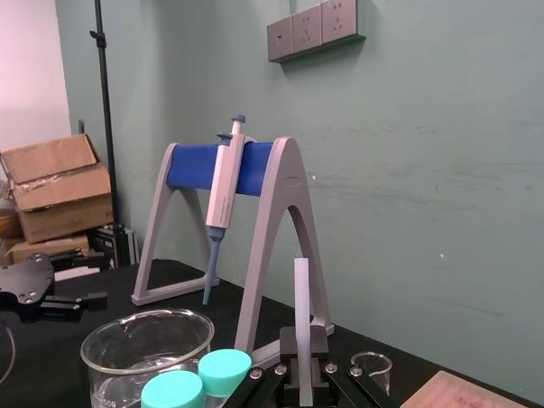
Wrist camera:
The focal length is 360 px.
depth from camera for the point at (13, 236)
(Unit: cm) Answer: 197.4 cm
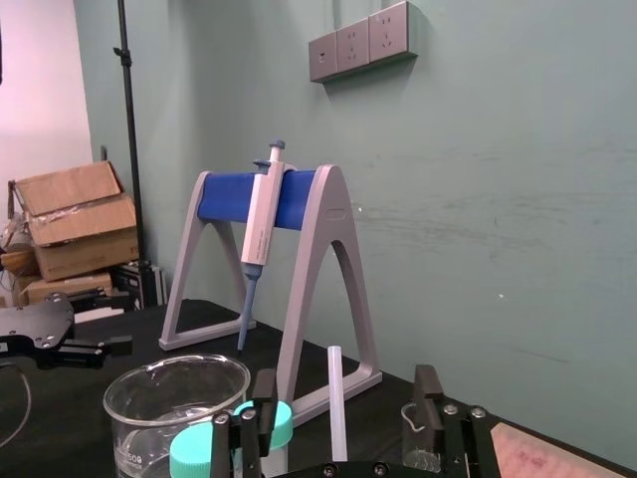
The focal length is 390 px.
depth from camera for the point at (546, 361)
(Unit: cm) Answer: 63.1 cm
